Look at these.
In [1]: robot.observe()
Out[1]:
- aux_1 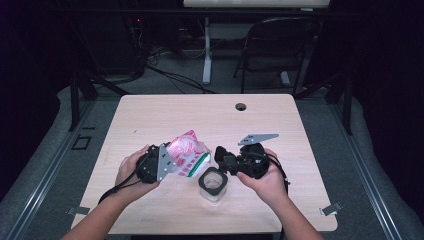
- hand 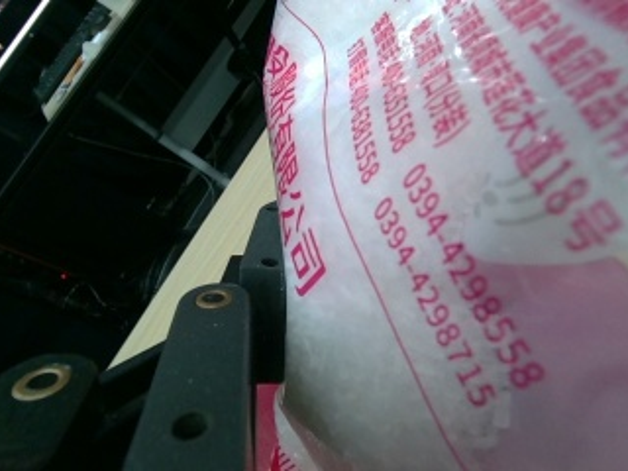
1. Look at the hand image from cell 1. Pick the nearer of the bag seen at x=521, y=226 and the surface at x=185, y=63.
bag seen at x=521, y=226
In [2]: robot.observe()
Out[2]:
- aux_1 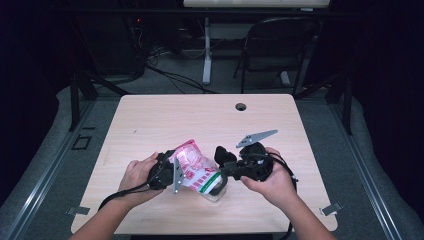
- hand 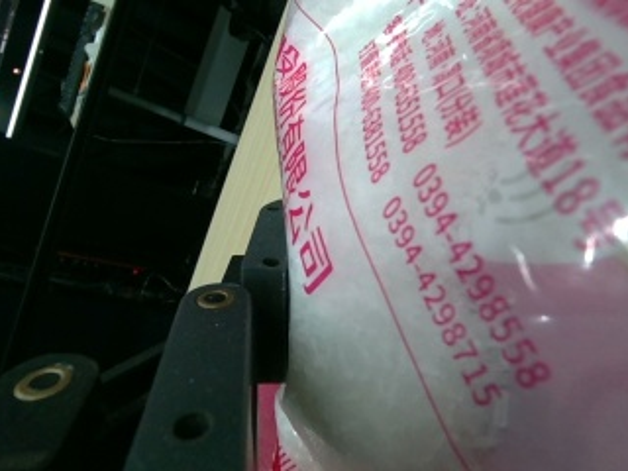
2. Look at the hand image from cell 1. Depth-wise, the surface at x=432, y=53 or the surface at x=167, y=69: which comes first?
surface at x=432, y=53
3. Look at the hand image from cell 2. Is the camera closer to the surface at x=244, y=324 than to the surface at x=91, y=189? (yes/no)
Yes.
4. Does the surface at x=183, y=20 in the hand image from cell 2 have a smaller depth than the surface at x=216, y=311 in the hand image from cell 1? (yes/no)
No.
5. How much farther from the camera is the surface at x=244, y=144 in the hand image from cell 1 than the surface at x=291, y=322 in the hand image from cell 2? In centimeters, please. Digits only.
165.4
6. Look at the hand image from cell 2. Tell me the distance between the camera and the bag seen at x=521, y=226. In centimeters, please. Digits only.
5.5
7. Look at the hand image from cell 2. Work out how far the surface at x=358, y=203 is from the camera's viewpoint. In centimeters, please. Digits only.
7.3
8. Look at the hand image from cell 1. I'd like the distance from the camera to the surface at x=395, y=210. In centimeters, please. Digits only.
6.6
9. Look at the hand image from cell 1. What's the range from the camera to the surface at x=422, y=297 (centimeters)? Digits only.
6.2
